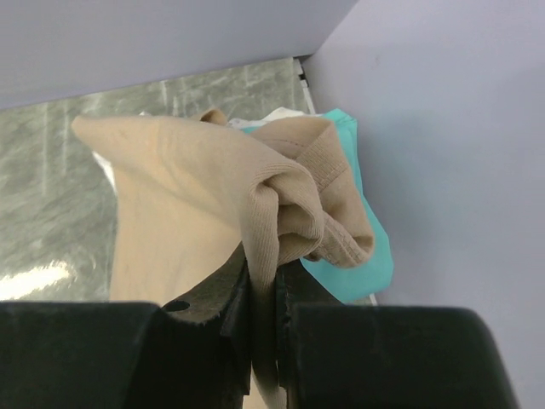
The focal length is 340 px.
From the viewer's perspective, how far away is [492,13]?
0.739 ft

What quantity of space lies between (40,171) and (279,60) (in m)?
0.292

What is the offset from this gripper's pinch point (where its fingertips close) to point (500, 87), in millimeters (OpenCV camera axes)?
(163, -101, 87)

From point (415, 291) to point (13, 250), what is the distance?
1.377 feet

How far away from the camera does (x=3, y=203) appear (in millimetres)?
310

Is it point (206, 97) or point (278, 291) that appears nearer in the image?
point (278, 291)

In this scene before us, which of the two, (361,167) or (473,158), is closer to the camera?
(473,158)

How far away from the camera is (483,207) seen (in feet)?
0.907

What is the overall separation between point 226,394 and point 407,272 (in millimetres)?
367

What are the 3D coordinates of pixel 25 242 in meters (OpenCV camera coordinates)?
(-0.240, 0.037, 0.313)

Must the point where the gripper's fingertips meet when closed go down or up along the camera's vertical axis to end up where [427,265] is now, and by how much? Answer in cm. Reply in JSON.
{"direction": "down", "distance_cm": 4.9}

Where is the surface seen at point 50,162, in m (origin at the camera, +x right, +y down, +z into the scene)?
(-0.224, -0.040, 0.325)

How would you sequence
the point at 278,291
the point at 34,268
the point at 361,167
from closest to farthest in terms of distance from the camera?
1. the point at 278,291
2. the point at 34,268
3. the point at 361,167

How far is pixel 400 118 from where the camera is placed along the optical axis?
1.093 ft

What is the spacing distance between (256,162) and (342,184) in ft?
0.129

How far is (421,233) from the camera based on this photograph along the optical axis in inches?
13.88

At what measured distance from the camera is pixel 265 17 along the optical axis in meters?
0.317

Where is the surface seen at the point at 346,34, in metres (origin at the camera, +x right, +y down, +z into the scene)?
(0.075, -0.188, 0.372)

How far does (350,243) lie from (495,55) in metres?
0.202

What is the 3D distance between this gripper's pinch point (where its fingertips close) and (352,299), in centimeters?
20.9

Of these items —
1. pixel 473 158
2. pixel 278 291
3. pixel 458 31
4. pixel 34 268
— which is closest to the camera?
pixel 278 291

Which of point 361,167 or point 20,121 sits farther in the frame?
point 361,167

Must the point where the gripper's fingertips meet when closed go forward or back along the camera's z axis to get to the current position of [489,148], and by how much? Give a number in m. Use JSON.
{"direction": "forward", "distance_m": 0.107}

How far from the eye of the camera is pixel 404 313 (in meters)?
0.033

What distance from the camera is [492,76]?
0.780ft

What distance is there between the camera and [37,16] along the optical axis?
222mm

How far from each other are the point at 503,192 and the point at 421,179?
0.082m
